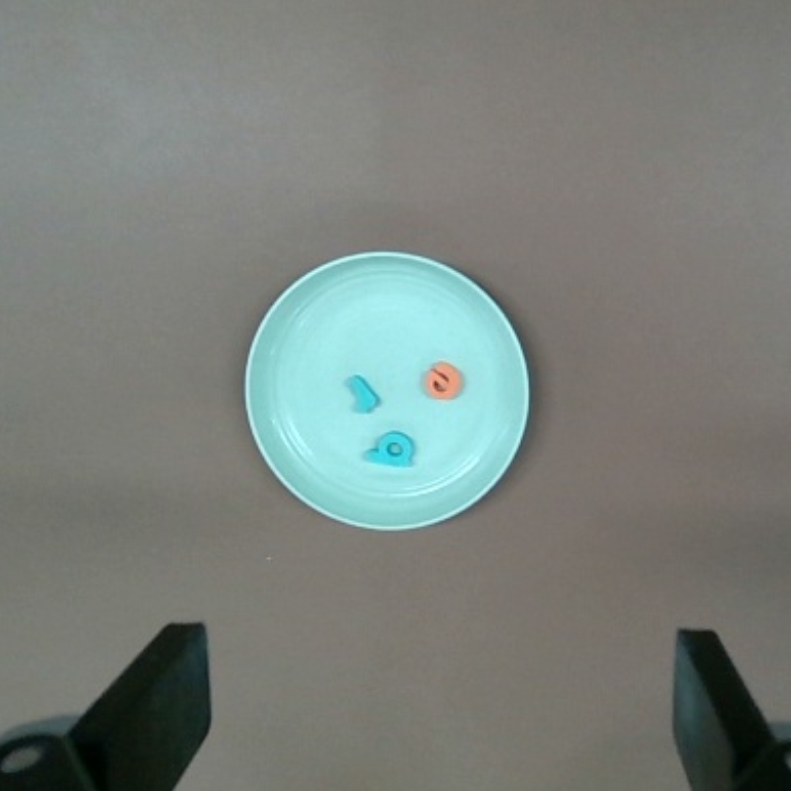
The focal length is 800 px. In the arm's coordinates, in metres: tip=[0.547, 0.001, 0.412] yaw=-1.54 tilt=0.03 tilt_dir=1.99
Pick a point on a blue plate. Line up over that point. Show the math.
Blue plate: pixel (376, 318)
Spot straight below the gripper: (498, 368)
Offset right in the picture ≈ -0.087 m
Offset up in the picture ≈ 0.037 m
Picture right, in the arm's axes = (cos(yaw), sin(yaw)) = (cos(-1.54), sin(-1.54)) = (0.031, -1.000)
Picture up, in the arm's axes = (-sin(yaw), cos(yaw)) = (1.000, 0.031)
Move = offset right * picture right + offset up * picture up = -0.087 * (0.031, -1.000) + 0.037 * (1.000, 0.031) = (0.034, 0.088) m
Goal = tip + move = (0.547, 0.001) + (0.034, 0.088) = (0.581, 0.089) m
Distance to move = sqrt(0.034^2 + 0.088^2) = 0.094 m
Lined up already (within 0.02 m)? 0.094 >= 0.02, so no
